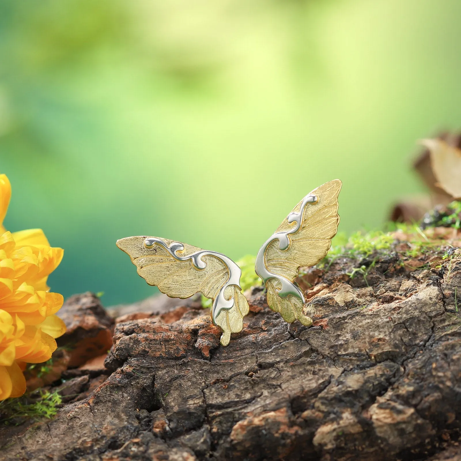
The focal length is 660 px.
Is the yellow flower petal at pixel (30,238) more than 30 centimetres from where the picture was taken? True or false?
False

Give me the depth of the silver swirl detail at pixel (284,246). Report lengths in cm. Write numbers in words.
Twelve centimetres

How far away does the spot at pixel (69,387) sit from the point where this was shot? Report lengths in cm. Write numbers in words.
Thirteen centimetres

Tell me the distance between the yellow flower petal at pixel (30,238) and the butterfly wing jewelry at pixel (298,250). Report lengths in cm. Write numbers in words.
Five centimetres

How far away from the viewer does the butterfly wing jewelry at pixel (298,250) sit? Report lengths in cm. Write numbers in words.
Twelve centimetres

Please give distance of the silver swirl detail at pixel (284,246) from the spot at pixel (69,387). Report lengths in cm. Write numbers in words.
Five centimetres

